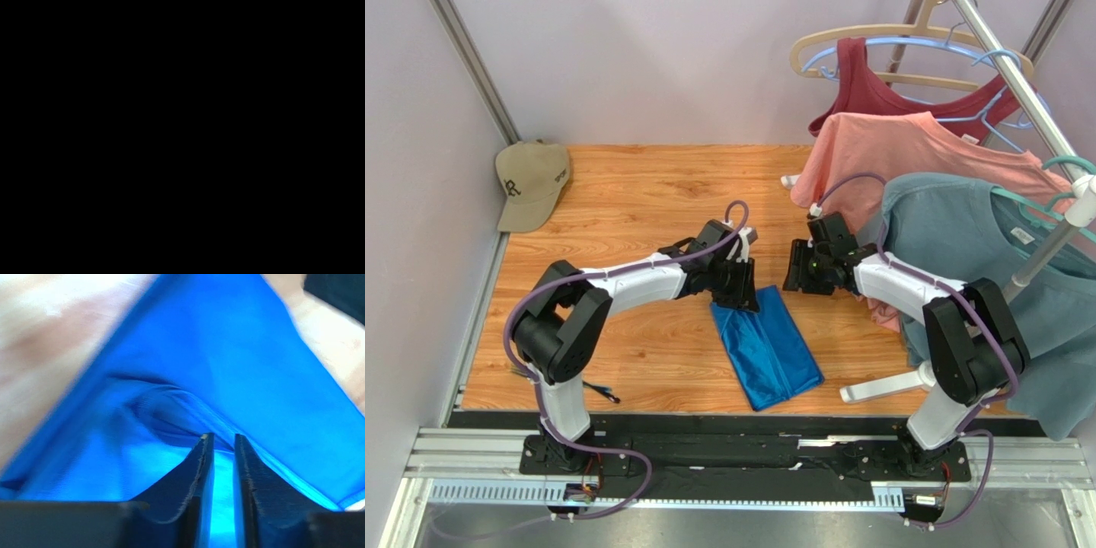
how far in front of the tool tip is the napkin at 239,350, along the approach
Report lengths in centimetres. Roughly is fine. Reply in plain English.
6 centimeters.
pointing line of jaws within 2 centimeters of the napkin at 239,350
Yep
